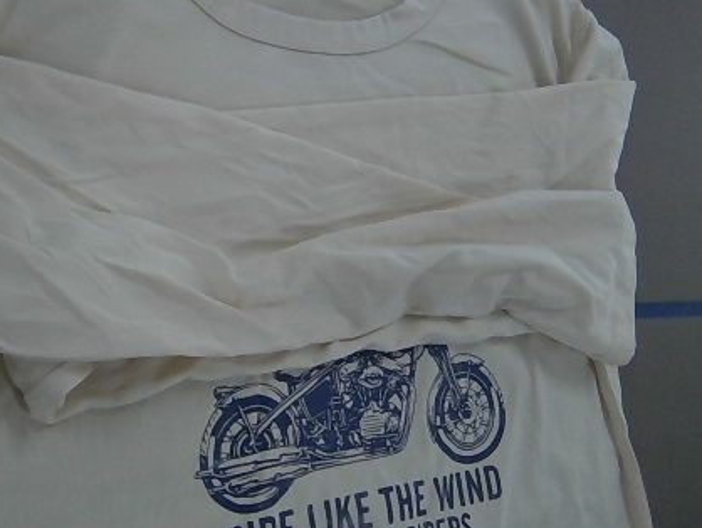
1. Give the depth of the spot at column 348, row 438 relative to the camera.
~37.8 cm.
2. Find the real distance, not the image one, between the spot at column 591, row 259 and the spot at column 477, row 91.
~11.4 cm.
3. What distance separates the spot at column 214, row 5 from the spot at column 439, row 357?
~20.9 cm.
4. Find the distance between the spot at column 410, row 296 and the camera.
~39.1 cm.
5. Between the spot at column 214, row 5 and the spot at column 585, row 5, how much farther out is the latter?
~14.9 cm.
